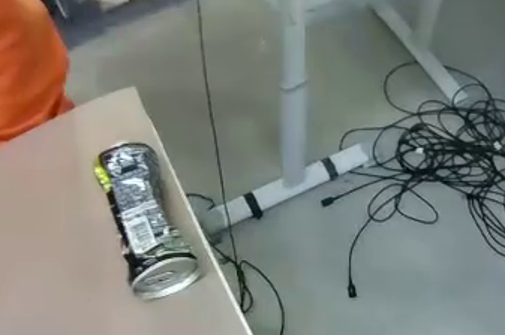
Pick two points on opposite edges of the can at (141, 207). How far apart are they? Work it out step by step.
Physical size ≈ 11.9 cm
Edge pixels: (120, 143), (170, 294)
Size in pixels = √((170 − 120)² + (294 − 143)²) = 159 px
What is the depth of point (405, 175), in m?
1.441
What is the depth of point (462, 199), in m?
1.418
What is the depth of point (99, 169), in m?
0.384
